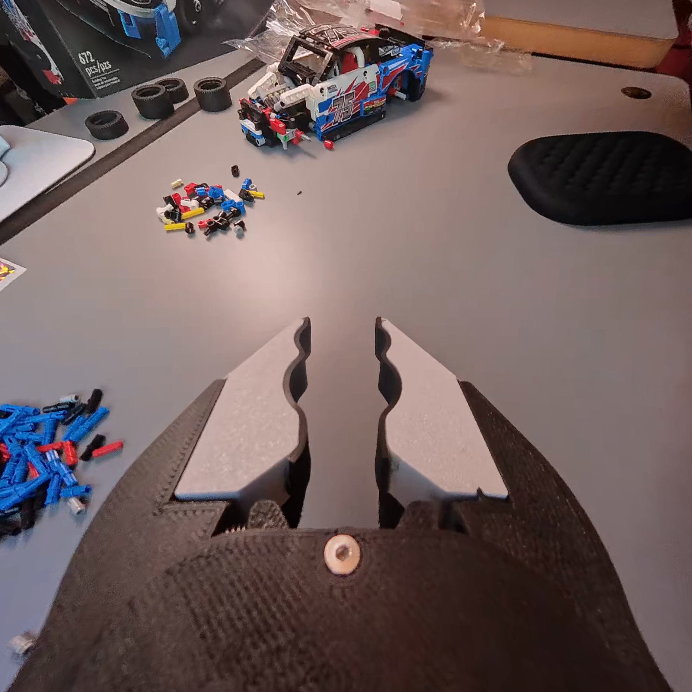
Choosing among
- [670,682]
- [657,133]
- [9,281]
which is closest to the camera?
[670,682]

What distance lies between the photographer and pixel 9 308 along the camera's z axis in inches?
9.43

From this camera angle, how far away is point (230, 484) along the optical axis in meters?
0.064

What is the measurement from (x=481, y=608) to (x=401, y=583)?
0.039 feet

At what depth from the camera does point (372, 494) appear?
0.171 m

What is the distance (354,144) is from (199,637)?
42.3 centimetres

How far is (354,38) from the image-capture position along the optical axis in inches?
13.04

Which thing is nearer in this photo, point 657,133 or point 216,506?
point 216,506

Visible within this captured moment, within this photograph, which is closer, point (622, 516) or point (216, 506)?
point (216, 506)

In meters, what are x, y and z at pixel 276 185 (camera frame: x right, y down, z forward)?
(-0.074, -0.169, 0.320)

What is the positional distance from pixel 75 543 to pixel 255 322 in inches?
6.38

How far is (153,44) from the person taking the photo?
0.429 metres

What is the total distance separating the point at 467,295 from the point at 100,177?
1.318 ft

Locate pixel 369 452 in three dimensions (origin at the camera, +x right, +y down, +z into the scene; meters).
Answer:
(0.014, 0.066, 0.183)

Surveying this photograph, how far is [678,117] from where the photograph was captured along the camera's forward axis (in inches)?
14.95

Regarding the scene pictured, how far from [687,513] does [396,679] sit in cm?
22.7

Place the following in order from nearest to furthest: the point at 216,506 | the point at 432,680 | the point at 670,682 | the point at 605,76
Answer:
the point at 432,680 < the point at 216,506 < the point at 670,682 < the point at 605,76

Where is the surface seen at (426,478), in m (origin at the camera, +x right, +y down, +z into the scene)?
(0.018, 0.029, 0.066)

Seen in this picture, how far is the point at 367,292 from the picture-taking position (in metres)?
0.246

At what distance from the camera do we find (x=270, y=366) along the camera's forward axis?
10.0cm

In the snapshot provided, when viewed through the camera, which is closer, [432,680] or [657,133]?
[432,680]

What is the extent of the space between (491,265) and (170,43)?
0.562m

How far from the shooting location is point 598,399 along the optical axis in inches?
7.80
